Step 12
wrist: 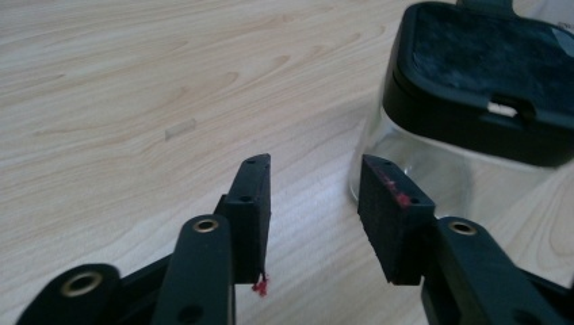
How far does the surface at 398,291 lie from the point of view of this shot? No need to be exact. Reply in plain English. From where the picture was taken, the surface at 398,291 is about 14 cm away.
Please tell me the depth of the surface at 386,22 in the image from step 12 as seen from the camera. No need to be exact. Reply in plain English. From where the picture was taken, the surface at 386,22 in the image from step 12 is about 31 cm away.
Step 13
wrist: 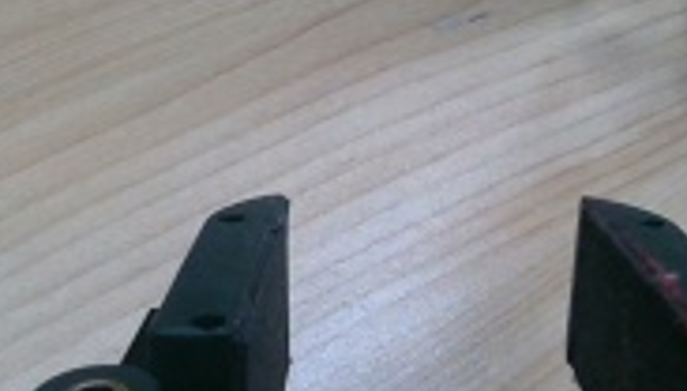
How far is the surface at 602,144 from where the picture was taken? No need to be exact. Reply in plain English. The camera sees the surface at 602,144 at a depth of 18 cm.
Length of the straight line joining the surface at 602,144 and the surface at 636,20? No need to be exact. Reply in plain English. As the crow flies, the surface at 602,144 to the surface at 636,20 is 5 cm.
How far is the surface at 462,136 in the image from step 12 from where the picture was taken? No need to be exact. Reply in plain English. The surface at 462,136 in the image from step 12 appears at a camera distance of 10 cm.
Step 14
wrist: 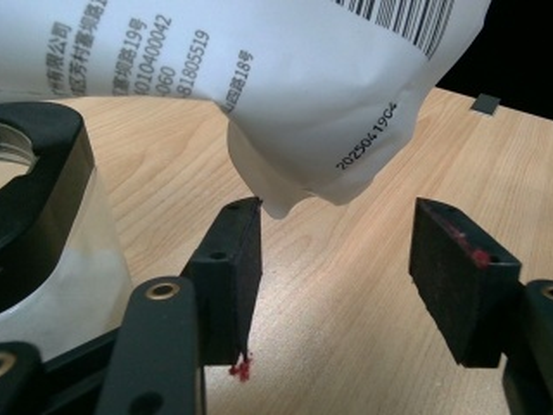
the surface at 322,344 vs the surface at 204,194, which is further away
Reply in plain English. Of the surface at 322,344 and the surface at 204,194, the one with the larger depth is the surface at 204,194.
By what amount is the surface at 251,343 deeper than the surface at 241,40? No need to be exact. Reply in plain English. Measured from the camera, the surface at 251,343 sits behind the surface at 241,40 by 8 cm.
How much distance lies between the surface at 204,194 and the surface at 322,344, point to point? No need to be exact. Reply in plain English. distance from the surface at 204,194 to the surface at 322,344 is roughly 11 cm
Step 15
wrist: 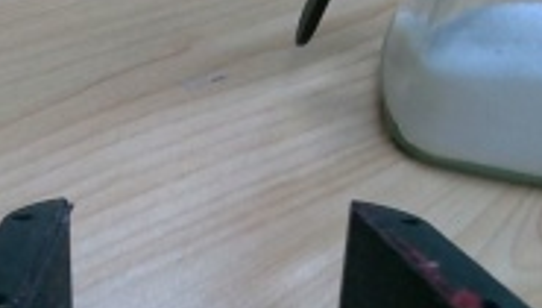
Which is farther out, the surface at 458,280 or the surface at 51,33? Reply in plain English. Measured from the camera, the farther of the surface at 458,280 and the surface at 51,33 is the surface at 51,33.
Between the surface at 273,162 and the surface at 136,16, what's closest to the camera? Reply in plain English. For the surface at 273,162 versus the surface at 136,16, closer to the camera is the surface at 273,162.
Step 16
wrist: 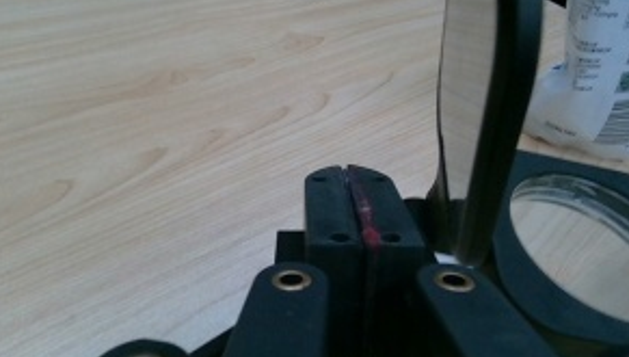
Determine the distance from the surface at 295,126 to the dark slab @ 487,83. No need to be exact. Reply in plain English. The vector from the surface at 295,126 to the dark slab @ 487,83 has a length of 22 cm.
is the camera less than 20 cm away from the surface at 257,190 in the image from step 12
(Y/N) Y.
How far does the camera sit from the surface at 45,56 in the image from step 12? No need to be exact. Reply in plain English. Seen from the camera, the surface at 45,56 in the image from step 12 lies at a depth of 24 cm.
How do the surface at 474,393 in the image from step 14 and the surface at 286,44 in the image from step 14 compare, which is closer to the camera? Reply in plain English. Depth-wise, of the surface at 474,393 in the image from step 14 and the surface at 286,44 in the image from step 14, the nearer is the surface at 286,44 in the image from step 14.
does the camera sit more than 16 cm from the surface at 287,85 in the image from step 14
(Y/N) N.
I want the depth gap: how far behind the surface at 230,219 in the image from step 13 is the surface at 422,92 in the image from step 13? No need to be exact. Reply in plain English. How much farther the surface at 422,92 in the image from step 13 is than the surface at 230,219 in the image from step 13 from the camera: 9 cm.
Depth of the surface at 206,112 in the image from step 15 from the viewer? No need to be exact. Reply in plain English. The distance from the camera to the surface at 206,112 in the image from step 15 comes out to 21 cm.
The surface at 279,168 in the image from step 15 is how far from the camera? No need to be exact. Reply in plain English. The distance from the camera to the surface at 279,168 in the image from step 15 comes out to 20 cm.
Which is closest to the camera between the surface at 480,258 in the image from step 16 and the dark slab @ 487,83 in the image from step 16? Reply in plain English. Measured from the camera, the closer of the surface at 480,258 in the image from step 16 and the dark slab @ 487,83 in the image from step 16 is the dark slab @ 487,83 in the image from step 16.
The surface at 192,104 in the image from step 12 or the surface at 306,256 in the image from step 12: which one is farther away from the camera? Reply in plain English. In terms of distance to the camera, between the surface at 192,104 in the image from step 12 and the surface at 306,256 in the image from step 12 the larger belongs to the surface at 192,104 in the image from step 12.
